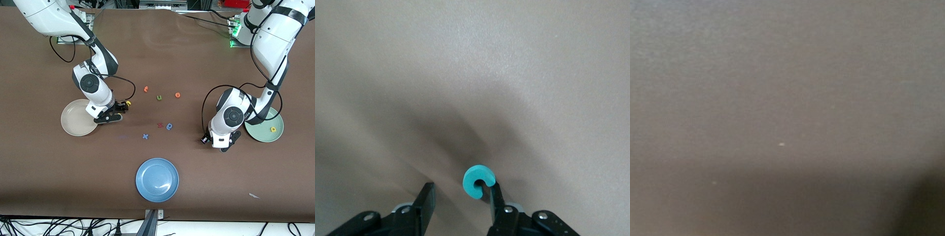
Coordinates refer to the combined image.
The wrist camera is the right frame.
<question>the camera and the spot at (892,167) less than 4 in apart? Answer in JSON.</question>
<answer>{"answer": false}</answer>
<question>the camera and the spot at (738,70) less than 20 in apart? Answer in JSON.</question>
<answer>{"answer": true}</answer>
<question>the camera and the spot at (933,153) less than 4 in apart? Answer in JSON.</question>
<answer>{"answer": false}</answer>
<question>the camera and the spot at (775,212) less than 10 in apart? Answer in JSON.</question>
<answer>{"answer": true}</answer>
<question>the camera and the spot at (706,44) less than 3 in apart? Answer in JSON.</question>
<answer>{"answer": false}</answer>
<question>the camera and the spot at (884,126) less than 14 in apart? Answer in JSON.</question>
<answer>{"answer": true}</answer>
